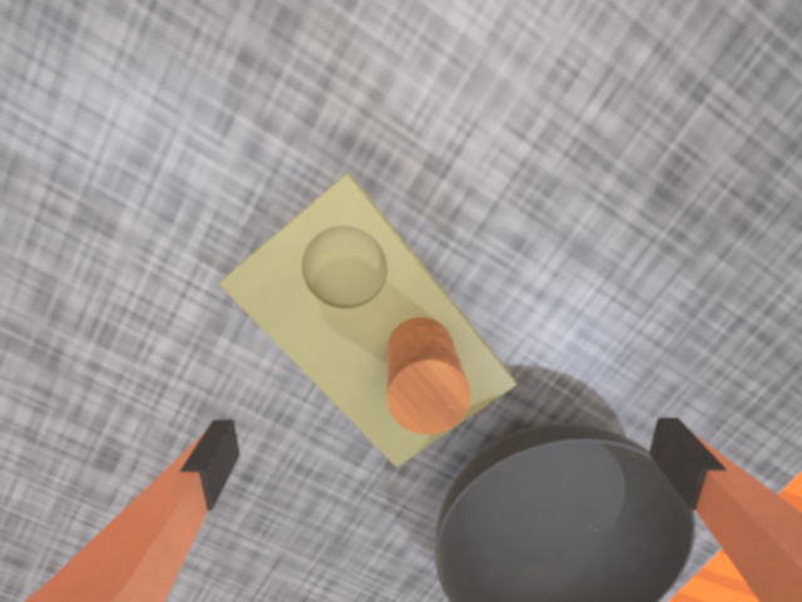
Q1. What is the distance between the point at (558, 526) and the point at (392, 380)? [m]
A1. about 0.15 m

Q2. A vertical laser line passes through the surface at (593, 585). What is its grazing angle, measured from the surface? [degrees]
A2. about 32°

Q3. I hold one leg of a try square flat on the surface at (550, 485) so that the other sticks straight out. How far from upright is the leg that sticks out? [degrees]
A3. about 0°

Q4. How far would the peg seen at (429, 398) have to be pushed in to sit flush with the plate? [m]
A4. about 0.04 m

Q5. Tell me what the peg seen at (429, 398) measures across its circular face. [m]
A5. about 0.03 m

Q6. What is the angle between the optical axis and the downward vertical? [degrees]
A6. about 18°

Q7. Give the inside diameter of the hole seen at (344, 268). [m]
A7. about 0.03 m

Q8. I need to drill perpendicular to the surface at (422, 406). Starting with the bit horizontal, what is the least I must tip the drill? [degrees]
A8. about 90°

